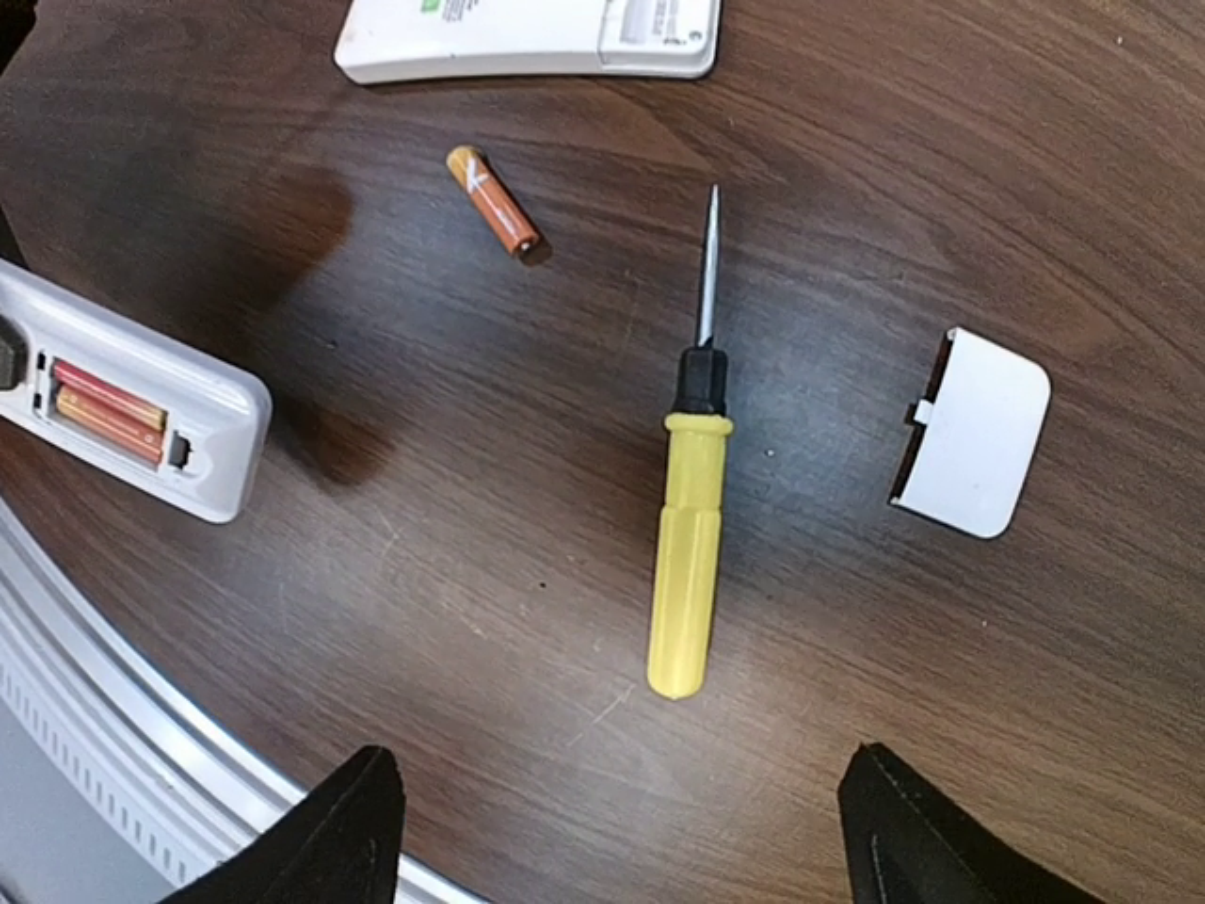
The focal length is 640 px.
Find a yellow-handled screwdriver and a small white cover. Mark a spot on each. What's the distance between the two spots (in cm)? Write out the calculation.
Yellow-handled screwdriver: at (688, 545), depth ≈ 16.9 cm
Small white cover: at (981, 424), depth ≈ 16.2 cm
Difference across the image ≈ 9.1 cm
Depth difference = 16.9 - 16.2 = 0.7 cm
Distance = √(difference across the image² + depth difference²) = √(9.1² + 0.7²) = 9.1 cm
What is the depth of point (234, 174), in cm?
21.7
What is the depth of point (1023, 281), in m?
0.168
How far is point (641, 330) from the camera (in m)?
0.189
